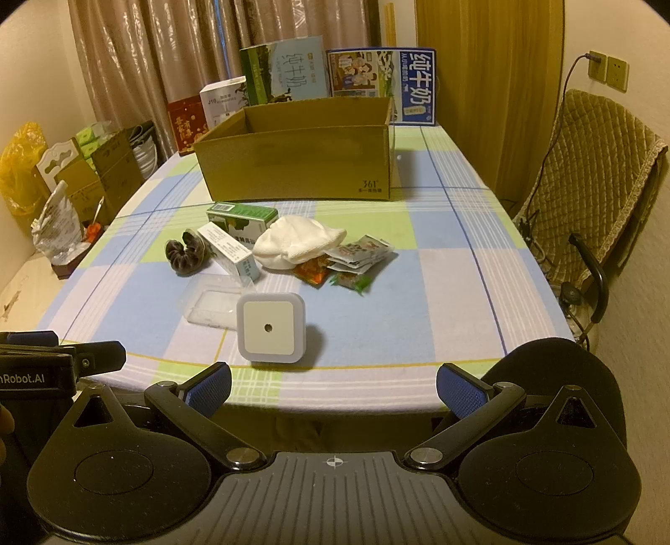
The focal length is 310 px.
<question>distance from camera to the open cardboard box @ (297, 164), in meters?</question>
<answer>I'd say 0.478 meters.</answer>
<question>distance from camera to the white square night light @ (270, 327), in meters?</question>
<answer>I'd say 0.289 meters.</answer>
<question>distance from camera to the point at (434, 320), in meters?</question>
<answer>I'd say 0.323 meters.</answer>
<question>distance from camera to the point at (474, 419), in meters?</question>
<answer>I'd say 0.069 meters.</answer>
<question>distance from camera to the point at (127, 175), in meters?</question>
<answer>I'd say 1.256 meters.</answer>
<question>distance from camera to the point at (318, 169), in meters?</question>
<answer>I'd say 0.480 meters.</answer>
